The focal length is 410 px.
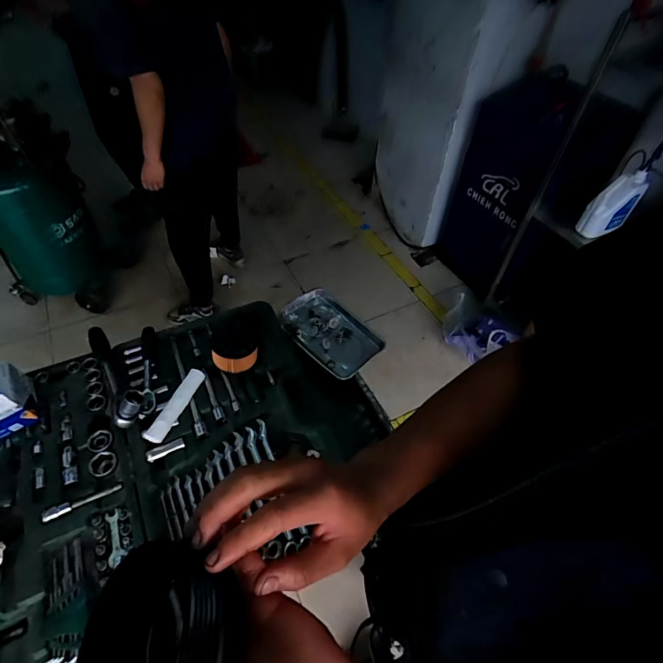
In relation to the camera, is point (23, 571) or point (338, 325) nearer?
point (23, 571)

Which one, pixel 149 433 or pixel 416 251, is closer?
pixel 149 433

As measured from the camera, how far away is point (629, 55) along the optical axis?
1.238 meters

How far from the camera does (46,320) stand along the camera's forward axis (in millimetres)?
2015

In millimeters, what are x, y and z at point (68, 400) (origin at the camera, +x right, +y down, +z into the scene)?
(-484, 127, 754)

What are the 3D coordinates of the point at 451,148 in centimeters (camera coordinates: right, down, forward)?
(60.8, -92.8, 207.7)

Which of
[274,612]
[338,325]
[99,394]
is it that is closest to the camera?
[274,612]

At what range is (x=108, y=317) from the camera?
1982 mm

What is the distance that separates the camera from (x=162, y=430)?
711 millimetres

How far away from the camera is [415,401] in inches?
68.06

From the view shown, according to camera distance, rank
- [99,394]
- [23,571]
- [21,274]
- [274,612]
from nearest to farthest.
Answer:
[274,612] → [23,571] → [99,394] → [21,274]

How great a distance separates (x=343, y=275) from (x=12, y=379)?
194.3 centimetres

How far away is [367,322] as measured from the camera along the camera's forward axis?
2.070 m

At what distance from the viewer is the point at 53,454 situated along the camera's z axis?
2.275 ft

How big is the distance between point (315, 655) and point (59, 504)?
22.33 inches

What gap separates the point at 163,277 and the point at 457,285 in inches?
62.37

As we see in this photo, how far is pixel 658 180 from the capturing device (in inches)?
53.77

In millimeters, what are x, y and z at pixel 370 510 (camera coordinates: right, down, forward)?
(30, 139, 320)

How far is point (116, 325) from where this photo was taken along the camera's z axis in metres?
1.994

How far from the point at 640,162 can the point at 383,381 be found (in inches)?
46.89

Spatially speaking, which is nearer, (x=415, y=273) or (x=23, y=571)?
(x=23, y=571)

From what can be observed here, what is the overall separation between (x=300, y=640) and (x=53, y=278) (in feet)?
6.802

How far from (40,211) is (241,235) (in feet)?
3.110
